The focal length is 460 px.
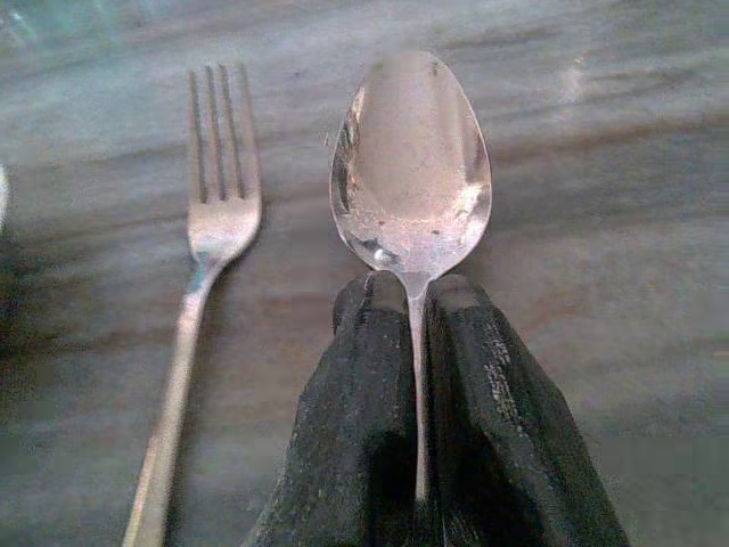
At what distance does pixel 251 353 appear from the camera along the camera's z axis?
94 mm

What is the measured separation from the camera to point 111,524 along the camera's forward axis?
78mm

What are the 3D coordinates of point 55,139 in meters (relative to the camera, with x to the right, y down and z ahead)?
(-0.105, -0.044, 0.157)

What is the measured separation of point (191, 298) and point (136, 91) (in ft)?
0.341

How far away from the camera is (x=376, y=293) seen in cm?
9.1

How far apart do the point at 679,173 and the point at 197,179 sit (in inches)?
4.88

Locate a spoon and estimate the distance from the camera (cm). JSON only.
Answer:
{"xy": [409, 160], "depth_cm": 11.7}

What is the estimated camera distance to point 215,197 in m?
0.124

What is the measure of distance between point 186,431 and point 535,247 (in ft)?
0.264

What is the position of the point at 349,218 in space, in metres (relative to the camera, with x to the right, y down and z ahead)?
(-0.004, -0.012, 0.115)

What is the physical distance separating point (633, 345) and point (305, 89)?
0.391 ft

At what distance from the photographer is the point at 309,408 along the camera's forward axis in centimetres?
6.5

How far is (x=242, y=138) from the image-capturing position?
0.450ft

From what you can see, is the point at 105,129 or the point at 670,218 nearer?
the point at 670,218

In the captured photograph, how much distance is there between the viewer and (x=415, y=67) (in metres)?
0.123

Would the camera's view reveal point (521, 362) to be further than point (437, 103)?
No

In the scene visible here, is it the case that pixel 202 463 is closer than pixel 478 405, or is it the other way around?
pixel 478 405

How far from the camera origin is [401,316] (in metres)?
0.082
